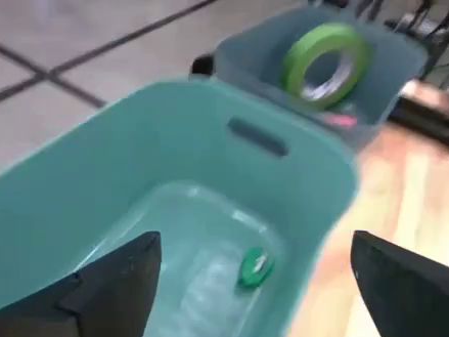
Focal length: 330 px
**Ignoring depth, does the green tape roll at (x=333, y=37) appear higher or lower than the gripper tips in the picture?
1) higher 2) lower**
1) higher

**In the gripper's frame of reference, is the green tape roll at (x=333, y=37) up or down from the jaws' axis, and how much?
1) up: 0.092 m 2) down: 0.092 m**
1) up: 0.092 m

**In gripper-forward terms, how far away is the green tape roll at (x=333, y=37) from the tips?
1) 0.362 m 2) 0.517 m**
1) 0.362 m

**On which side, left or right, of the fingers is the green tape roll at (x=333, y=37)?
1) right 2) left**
1) right

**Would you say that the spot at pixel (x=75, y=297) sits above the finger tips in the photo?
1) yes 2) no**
2) no

